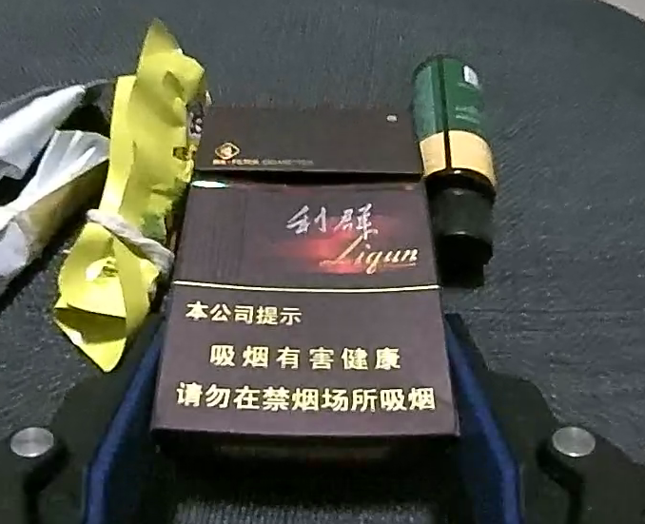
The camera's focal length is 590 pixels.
(1) distance from camera to the yellow wrapper in millimetres? Roughly is fine. Answer in JSON.
Solution: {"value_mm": 142}
(2) The dark cigarette box @ (307, 275) is less than 60 mm from camera, true? Answer in JSON.
Solution: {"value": false}
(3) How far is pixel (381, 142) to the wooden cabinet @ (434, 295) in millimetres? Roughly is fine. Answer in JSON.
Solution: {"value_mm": null}
(4) Depth to the green bottle, please. (in millimetres) Roughly is fine. Answer in JSON.
Solution: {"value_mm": 151}
